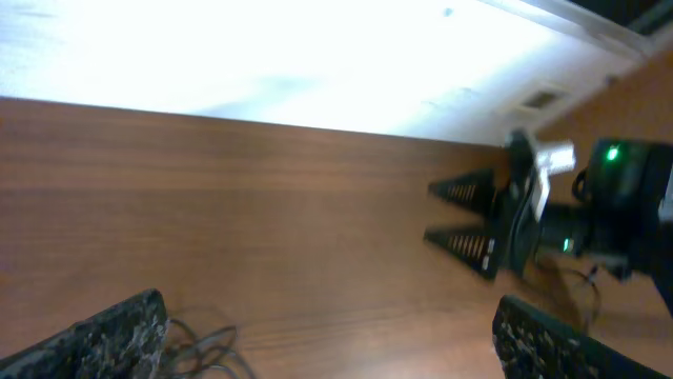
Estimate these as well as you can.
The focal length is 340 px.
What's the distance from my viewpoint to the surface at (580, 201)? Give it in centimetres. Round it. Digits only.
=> 34
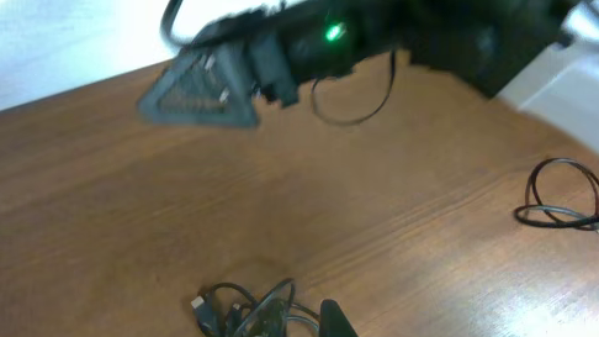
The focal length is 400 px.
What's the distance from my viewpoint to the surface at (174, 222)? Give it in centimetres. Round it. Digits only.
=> 53
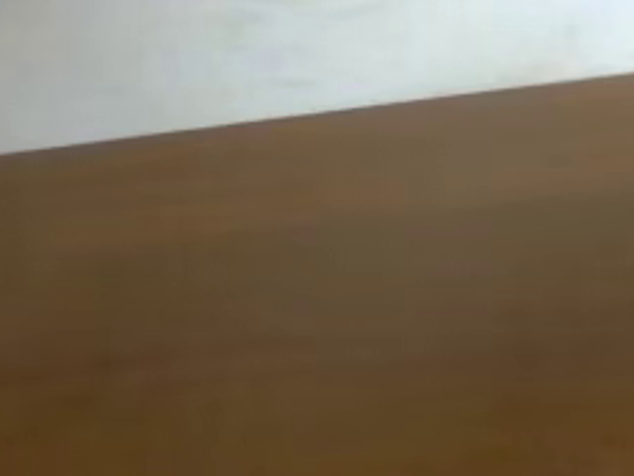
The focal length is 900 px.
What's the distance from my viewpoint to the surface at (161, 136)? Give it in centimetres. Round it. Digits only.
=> 63
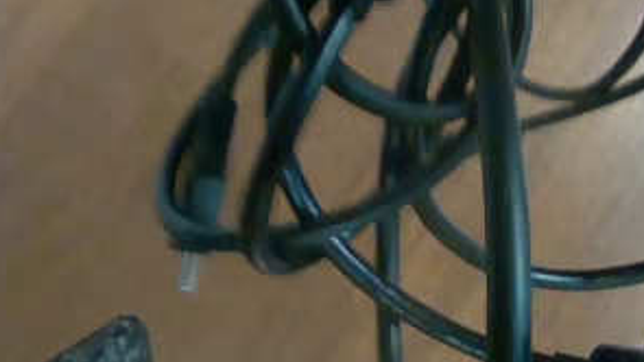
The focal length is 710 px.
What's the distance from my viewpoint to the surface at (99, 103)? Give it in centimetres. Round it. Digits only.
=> 50
